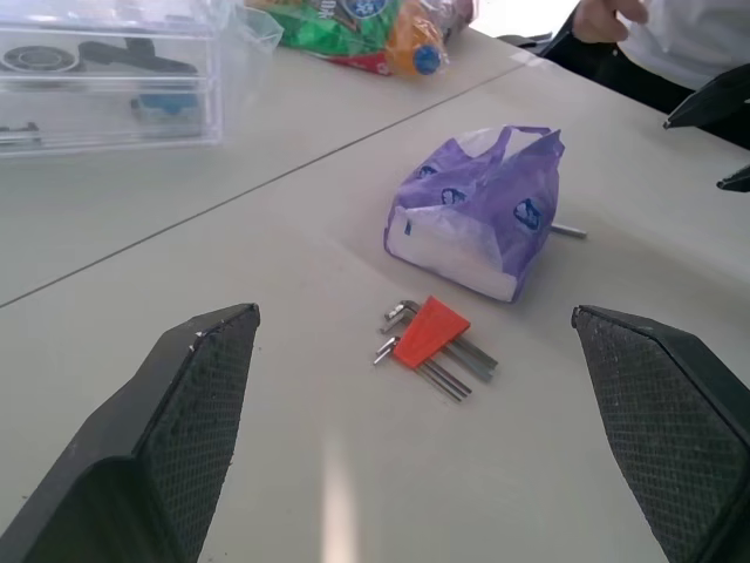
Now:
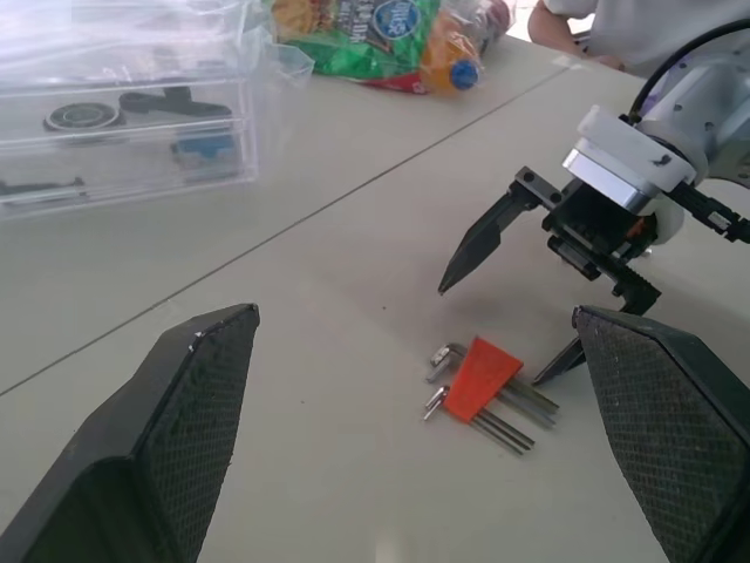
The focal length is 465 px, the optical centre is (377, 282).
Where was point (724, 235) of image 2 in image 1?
moved
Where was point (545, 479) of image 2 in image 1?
[481, 421]
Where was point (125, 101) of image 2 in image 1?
[85, 49]
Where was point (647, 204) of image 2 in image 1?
moved
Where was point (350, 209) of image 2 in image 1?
[312, 176]
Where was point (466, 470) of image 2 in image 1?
[411, 412]
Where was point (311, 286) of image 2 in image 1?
[271, 244]
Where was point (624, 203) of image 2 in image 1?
moved
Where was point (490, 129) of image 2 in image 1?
[449, 114]
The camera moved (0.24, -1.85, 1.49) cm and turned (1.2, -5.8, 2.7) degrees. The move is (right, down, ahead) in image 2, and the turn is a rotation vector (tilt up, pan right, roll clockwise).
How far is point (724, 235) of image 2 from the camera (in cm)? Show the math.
In image 1: it moved, so can't triangulate
Estimated depth ≈ 21.6 cm
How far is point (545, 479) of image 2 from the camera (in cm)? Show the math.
In image 1: (481, 421)
Lens distortion: small
With the camera's turn undone = (481, 421) rotated by (-1.2, 5.8, -2.7) degrees = (540, 430)
Shift in y = 430 - 479 = -49 px
Pixels from centre = 430 - 282 = 148 px
Depth = (focal length × move down - pixels from centre × move ahead) / shift = (465 × (-1.85) - 148 × 1.49) / (-49) = (-860.25 - 220.52) / (-49) = -1080.77 / (-49) = 22.1 cm
